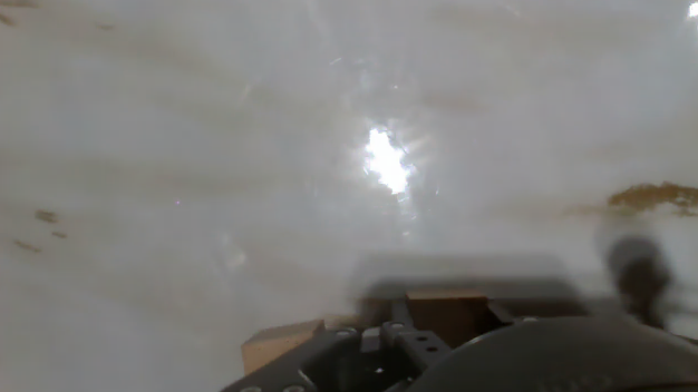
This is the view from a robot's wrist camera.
<question>does the camera sit more than 50 centimeters from the spot at pixel (99, 311)</question>
<answer>no</answer>
<question>I need to know if the spot at pixel (80, 327) is closer than 41 centimeters to the camera.</question>
<answer>yes</answer>
<question>the depth at the spot at pixel (93, 67) in centimetres?</question>
<answer>30.3 centimeters</answer>
